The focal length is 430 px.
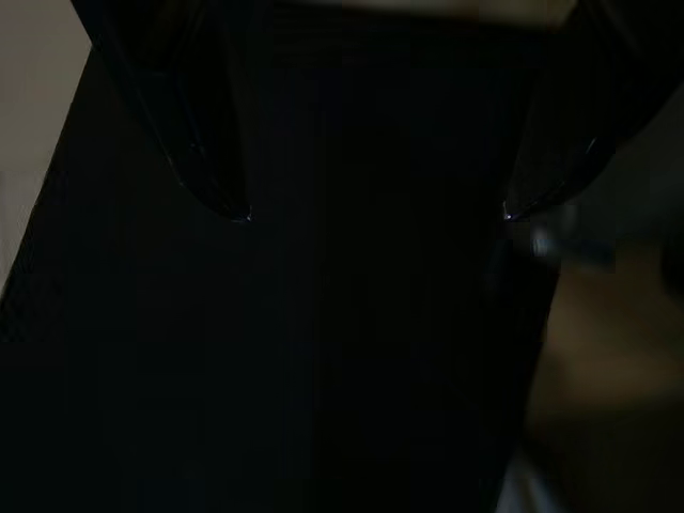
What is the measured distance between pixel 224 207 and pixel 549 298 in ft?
0.318

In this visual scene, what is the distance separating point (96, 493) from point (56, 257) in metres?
0.071

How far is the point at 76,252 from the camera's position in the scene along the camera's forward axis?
0.441ft

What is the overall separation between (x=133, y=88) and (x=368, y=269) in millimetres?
85

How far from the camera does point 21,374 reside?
0.129m

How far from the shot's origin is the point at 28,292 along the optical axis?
0.435ft

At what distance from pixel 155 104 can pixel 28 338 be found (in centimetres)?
11.0

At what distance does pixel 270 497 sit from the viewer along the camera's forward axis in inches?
4.77

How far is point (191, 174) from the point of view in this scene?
71 millimetres

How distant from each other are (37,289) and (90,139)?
0.163 feet

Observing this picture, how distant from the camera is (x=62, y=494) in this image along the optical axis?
12.5 cm

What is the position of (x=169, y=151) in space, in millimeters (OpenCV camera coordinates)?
(-26, -15, 65)

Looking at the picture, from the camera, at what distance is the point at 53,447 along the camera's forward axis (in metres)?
0.126

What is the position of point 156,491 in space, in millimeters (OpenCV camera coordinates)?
(-54, 69, 126)

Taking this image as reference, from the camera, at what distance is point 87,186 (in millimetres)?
138

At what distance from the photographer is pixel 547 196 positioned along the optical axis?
83 millimetres

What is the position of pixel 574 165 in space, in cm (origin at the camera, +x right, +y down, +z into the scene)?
(4.1, -1.5, 7.6)
